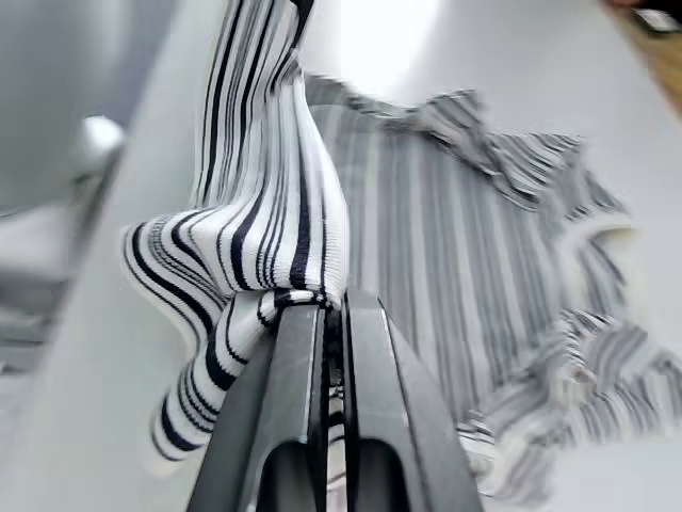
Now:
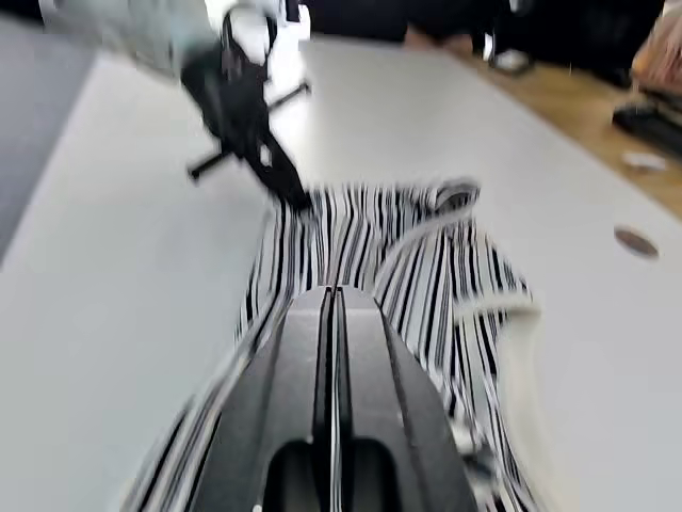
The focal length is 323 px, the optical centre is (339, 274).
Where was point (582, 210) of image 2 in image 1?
[675, 189]
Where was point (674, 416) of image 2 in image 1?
out of view
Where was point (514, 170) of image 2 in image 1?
[623, 128]
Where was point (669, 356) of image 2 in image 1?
out of view
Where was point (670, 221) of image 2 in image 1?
out of view
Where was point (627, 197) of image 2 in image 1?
out of view
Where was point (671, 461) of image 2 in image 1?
out of view
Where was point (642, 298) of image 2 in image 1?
out of view
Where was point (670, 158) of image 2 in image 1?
out of view
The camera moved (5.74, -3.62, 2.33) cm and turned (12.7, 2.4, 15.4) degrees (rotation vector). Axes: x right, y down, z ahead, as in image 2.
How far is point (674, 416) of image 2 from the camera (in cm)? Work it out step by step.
Match in image 1: out of view, so can't triangulate
Estimated depth ≈ 21.9 cm
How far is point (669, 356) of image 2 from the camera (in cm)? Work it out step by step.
Match in image 1: out of view, so can't triangulate
Estimated depth ≈ 25.5 cm
